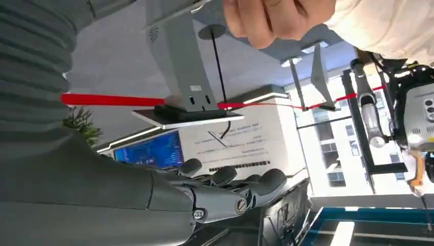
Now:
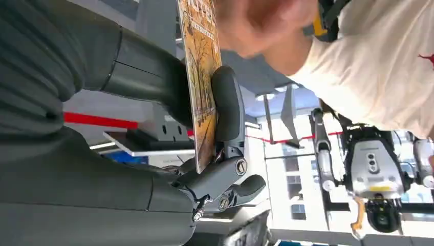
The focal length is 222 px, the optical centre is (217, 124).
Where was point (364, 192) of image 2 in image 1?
[421, 144]
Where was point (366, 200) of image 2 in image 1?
[425, 153]
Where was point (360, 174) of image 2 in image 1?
[416, 125]
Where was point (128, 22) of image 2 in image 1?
out of view
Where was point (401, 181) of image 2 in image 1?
out of view
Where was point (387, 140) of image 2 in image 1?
out of view
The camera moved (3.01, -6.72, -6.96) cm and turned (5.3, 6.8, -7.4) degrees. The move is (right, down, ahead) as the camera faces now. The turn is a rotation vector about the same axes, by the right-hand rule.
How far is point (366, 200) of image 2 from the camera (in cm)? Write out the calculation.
Same point in image 1: (425, 153)
Lens distortion: small
Corrected for the turn = (425, 153) rotated by (-5.3, -6.8, 7.4) degrees = (378, 194)
Disparity in x = 378 - 366 = 12 px
Pixels from centre = 378 - 217 = 161 px
Depth = (focal length · move right - pixels from centre · move ahead) / disparity = (222 · 3.01 - 161 · (-6.96)) / 12 = (668.22 - (-1120.56)) / 12 = 1788.78 / 12 = 149.1 cm
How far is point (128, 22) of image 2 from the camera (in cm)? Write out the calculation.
Same point in image 1: out of view, so can't triangulate
Estimated depth ≈ 166.6 cm
